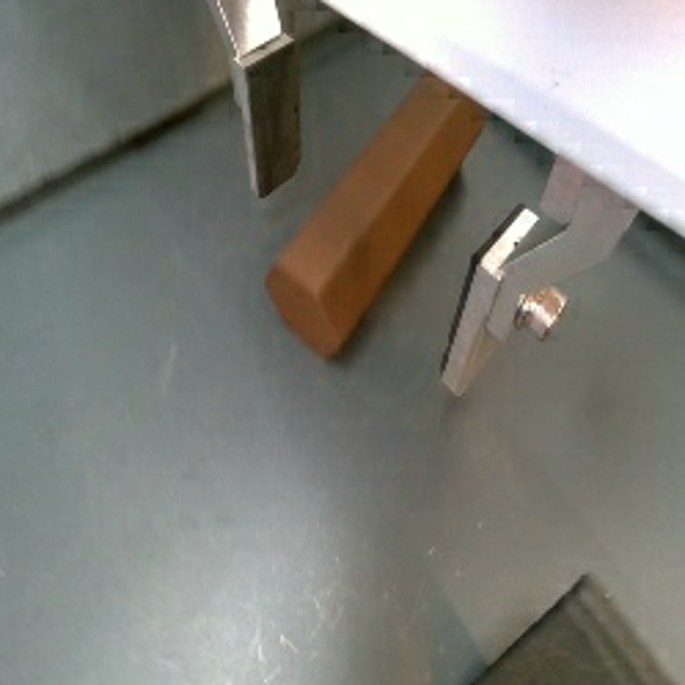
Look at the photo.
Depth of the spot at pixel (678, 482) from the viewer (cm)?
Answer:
13.3 cm
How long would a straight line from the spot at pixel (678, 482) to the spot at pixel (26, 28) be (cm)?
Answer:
26.7 cm
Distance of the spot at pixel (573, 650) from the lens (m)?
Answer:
0.088 m
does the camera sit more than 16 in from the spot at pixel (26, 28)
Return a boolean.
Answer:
False
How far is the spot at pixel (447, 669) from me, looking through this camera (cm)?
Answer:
11.3 cm
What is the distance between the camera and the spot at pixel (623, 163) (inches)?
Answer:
2.5 in
